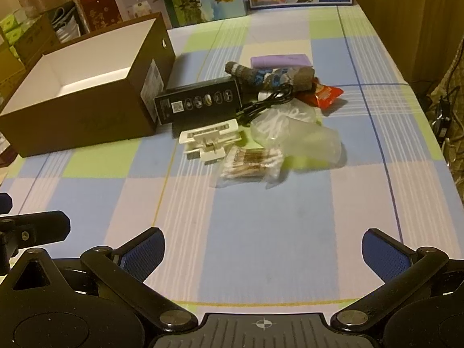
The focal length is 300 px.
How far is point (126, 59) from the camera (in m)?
0.61
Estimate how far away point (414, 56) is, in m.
0.93
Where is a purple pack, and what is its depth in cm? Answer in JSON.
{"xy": [283, 60], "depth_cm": 53.2}
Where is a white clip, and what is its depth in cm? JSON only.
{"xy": [211, 140], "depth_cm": 40.5}
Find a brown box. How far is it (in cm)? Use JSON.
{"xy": [90, 91], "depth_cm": 39.1}
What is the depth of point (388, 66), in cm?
51.7
